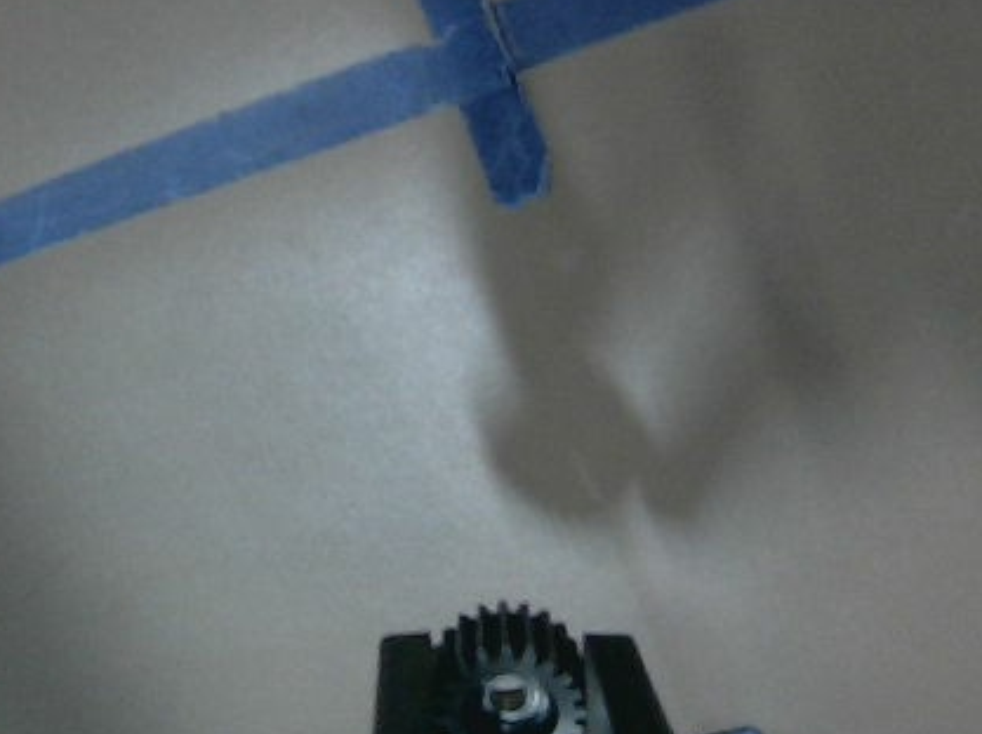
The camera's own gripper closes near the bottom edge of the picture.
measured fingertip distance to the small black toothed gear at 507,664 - 1.2 cm
